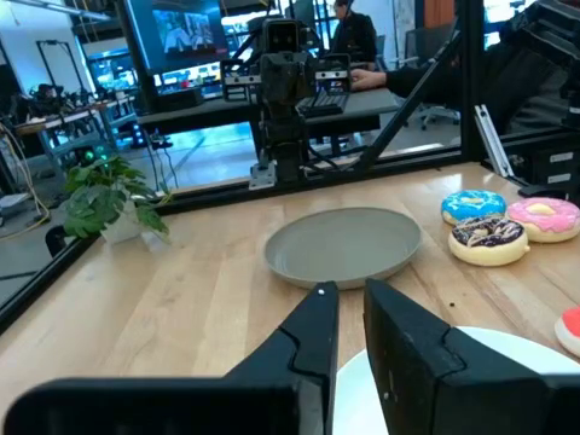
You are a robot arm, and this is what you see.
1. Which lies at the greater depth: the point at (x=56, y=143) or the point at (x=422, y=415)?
The point at (x=56, y=143)
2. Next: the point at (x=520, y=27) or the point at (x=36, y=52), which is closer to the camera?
The point at (x=520, y=27)
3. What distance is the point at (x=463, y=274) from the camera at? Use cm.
40.9 centimeters
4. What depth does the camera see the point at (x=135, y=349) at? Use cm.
40.4 centimeters
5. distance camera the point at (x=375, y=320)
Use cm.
8.8 centimeters
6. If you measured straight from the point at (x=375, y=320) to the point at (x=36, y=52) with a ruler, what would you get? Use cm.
581.5 centimeters
